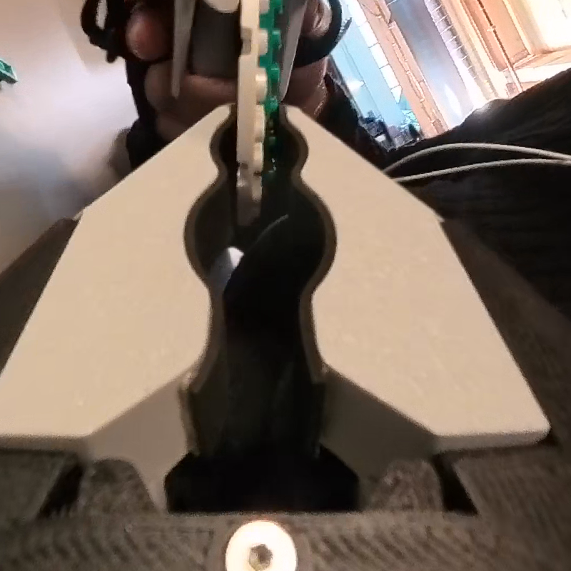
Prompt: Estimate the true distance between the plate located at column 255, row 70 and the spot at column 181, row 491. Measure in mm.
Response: Approx. 148 mm

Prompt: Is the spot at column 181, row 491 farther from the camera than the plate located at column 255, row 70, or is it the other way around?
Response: The spot at column 181, row 491

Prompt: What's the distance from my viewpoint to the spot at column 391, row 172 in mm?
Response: Approx. 313 mm

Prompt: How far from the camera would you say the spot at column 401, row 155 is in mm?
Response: Approx. 358 mm

